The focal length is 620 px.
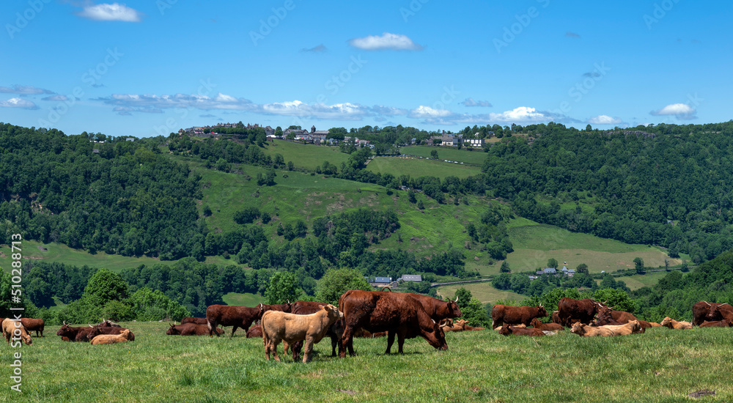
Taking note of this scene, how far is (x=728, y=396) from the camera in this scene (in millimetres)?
15578

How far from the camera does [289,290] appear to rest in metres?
71.6

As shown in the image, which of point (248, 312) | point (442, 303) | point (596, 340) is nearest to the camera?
point (596, 340)

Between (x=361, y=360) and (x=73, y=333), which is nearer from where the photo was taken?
(x=361, y=360)

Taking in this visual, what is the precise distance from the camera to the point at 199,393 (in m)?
17.1

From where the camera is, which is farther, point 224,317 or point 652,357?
point 224,317

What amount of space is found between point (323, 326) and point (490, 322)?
55360 mm

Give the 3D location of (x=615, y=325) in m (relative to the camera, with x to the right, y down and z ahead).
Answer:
(11.82, 5.90, 29.25)

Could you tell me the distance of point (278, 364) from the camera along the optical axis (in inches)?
798

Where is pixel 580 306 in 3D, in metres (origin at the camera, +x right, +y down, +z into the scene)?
(11.71, 5.77, 33.75)

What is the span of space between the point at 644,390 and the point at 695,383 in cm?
160

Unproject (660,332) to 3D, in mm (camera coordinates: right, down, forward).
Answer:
(13333, 5928, 27891)

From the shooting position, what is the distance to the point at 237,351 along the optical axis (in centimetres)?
2444

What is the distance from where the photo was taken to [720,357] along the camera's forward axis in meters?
19.9

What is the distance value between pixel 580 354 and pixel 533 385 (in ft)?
15.2

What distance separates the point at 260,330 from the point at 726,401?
23370 mm

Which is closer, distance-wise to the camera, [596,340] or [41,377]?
[41,377]

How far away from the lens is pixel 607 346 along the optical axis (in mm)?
22859

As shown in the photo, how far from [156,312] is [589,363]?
68.6 meters

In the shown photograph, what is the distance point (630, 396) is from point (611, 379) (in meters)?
1.96

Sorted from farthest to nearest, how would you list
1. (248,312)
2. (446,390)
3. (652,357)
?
(248,312) > (652,357) > (446,390)

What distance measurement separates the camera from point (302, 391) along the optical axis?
16984 mm

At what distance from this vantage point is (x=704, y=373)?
59.0ft
